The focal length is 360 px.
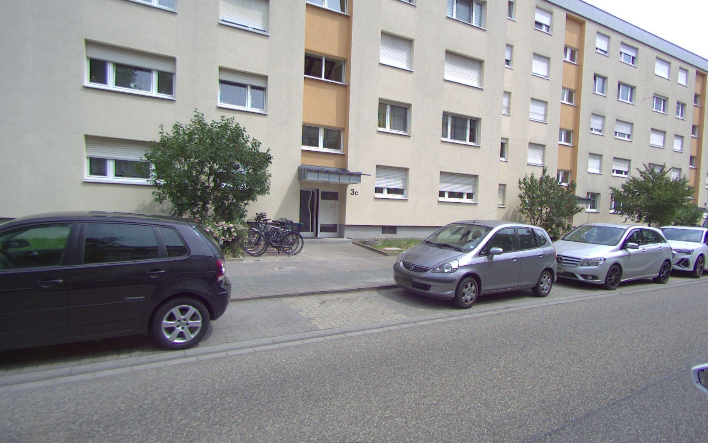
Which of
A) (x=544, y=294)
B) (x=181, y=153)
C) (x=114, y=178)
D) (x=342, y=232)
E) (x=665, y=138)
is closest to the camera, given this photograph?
(x=544, y=294)

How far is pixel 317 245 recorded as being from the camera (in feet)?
42.8

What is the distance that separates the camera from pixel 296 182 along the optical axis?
46.4 feet

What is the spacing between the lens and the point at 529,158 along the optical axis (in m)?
24.0

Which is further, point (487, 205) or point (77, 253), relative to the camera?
point (487, 205)

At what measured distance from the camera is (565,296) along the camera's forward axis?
763cm

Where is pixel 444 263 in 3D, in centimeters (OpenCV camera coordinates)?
(159, 68, 653)

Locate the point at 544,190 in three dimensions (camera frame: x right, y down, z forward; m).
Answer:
(11.00, -1.91, 21.22)

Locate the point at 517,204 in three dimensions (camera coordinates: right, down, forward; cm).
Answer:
(1042, -121, 2357)

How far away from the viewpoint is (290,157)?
14.0 meters

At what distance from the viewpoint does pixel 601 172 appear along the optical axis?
27.5m

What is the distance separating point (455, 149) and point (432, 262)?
12.4m

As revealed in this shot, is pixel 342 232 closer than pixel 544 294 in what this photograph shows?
No

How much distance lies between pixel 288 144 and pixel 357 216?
13.2 feet

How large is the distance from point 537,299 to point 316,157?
10.1m

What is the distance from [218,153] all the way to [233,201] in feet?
9.12

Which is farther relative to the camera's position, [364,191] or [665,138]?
[665,138]

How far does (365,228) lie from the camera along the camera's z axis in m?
15.8

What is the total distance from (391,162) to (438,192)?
3233 millimetres

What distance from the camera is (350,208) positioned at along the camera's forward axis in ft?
50.3

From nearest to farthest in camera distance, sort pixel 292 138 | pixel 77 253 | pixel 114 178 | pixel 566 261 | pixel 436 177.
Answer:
pixel 77 253 < pixel 566 261 < pixel 114 178 < pixel 292 138 < pixel 436 177

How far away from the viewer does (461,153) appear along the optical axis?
17830 mm

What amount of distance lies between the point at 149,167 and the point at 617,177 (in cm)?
3200
